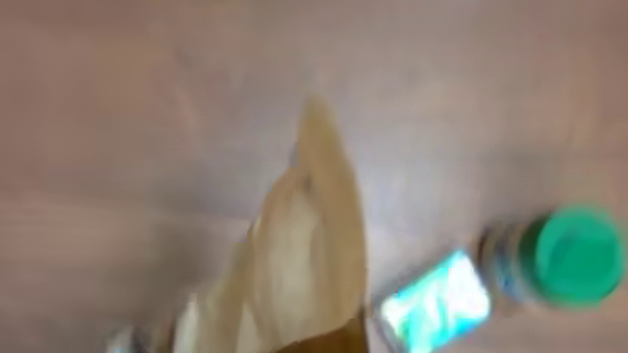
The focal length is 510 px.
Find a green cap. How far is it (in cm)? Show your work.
Location: (573, 251)
Endpoints: (520, 256), (625, 256)
Apparent size = 625 - 520 = 105 px
Actual size: about 6.7 cm
Distance from the camera = focal length * actual size / apparent size = 510 * 6.7 / 105 = 32.5 cm
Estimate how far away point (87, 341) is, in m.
0.34
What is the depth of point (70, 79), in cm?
34.5
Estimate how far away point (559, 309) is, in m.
0.41
